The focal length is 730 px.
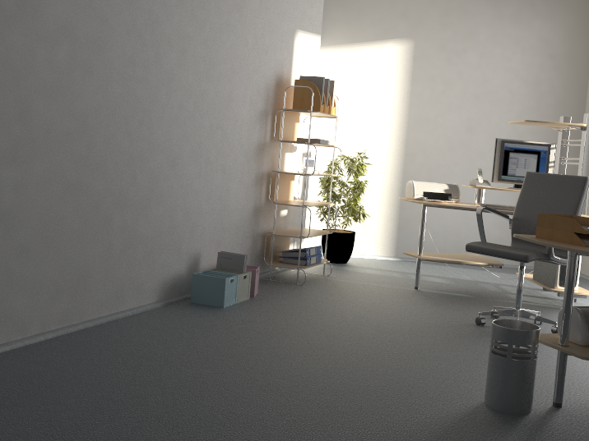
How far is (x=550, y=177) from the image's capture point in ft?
16.2

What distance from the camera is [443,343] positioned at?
13.9 ft

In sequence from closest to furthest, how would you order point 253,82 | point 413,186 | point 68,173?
point 68,173
point 253,82
point 413,186

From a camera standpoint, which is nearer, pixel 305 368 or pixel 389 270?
pixel 305 368

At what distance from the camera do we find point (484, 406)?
3164 mm

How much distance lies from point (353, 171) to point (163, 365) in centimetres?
389

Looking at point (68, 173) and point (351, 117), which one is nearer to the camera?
point (68, 173)

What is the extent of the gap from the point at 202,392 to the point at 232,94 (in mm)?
2696

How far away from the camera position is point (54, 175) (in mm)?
3714

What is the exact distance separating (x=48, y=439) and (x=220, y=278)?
7.50 feet

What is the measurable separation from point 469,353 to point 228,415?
1704mm

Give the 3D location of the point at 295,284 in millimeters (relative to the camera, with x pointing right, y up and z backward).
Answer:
(12, -507, -5810)

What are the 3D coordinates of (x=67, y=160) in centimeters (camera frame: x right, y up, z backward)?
(-115, 31, -378)

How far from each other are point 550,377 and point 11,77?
299 centimetres

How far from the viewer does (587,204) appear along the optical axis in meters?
7.50

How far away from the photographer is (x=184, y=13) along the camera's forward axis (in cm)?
459

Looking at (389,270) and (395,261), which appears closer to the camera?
(389,270)

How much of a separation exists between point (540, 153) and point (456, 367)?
2932mm

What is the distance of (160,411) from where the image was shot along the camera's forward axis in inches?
113

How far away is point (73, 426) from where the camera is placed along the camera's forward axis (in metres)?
2.67

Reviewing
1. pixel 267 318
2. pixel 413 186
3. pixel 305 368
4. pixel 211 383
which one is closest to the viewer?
pixel 211 383

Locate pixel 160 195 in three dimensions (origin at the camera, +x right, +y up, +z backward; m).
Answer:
(-0.83, 0.15, -4.59)

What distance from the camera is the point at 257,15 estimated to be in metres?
5.49
